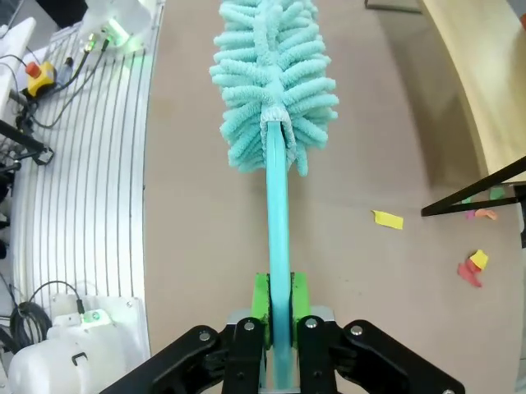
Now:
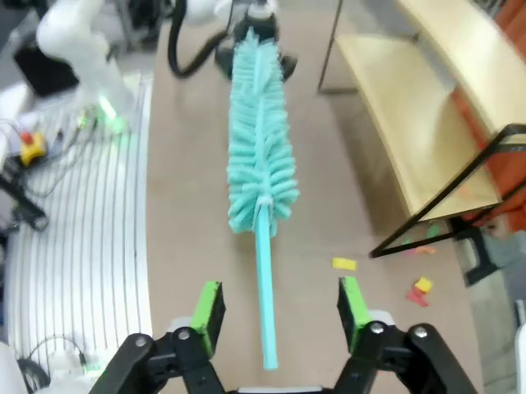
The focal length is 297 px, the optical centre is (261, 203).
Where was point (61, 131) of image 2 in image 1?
[71, 58]
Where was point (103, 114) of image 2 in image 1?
[114, 35]
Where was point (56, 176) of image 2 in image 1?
[63, 104]
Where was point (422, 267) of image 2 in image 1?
[480, 235]
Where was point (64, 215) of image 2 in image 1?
[70, 146]
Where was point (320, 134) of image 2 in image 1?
[369, 52]
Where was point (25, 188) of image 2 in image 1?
[32, 120]
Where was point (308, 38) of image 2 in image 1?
out of view
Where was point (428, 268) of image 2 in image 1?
[487, 238]
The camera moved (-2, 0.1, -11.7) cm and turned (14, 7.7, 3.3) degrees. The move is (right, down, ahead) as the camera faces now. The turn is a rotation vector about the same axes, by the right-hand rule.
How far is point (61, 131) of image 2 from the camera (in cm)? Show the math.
In image 1: (71, 58)
Lens distortion: too large to triangulate
Depth by eye ~ 76.7 cm
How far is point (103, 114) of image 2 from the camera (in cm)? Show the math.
In image 1: (114, 35)
Lens distortion: too large to triangulate
Depth by eye ~ 74.5 cm
